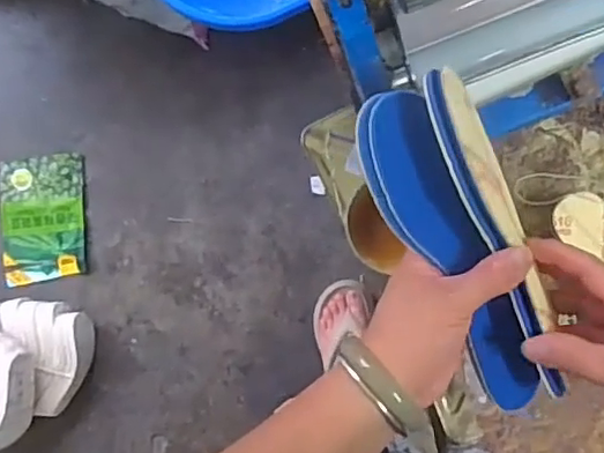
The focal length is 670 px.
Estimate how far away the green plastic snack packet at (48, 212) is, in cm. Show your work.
Opposite edges: (42, 155), (44, 282)
True span: about 26.2 cm
Apparent span = sqrt((44 - 42)^2 + (282 - 155)^2) = 127 px
Distance from the camera = focal length * true span / apparent span = 670 * 26.2 / 127 = 138.2 cm
